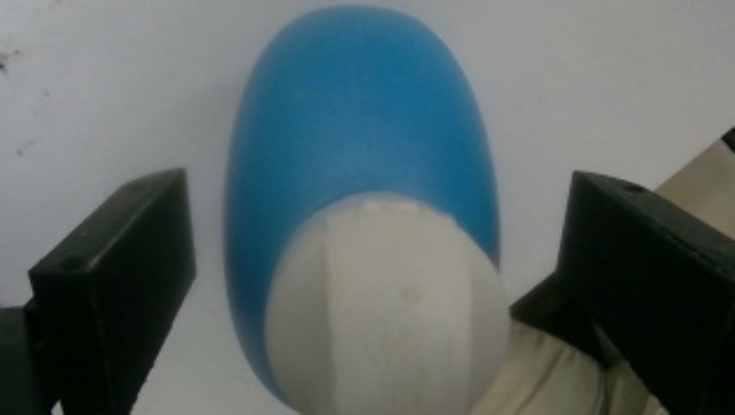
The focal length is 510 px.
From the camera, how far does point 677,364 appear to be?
7.9 centimetres

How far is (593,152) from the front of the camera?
0.869 feet

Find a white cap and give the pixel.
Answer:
[393,332]

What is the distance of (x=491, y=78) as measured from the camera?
25.0cm

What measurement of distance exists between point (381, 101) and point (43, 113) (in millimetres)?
212

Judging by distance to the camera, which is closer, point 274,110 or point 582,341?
point 274,110

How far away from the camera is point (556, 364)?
17.50 inches

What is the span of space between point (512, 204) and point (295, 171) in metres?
0.205

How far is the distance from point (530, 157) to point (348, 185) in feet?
0.682

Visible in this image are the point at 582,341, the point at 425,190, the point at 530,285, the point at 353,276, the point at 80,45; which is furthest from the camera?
the point at 582,341

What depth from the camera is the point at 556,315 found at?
1.608 ft

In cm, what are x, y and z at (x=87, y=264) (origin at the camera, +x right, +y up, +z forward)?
(-3.8, -0.8, 6.6)

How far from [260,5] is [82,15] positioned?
0.270 feet

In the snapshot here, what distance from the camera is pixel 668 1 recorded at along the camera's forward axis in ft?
0.832

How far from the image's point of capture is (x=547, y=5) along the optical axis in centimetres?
24.7

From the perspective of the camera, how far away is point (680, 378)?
7.9 centimetres

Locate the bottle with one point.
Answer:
(358, 113)

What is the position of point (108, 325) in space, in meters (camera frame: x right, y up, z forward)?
(-0.037, -0.017, 0.070)
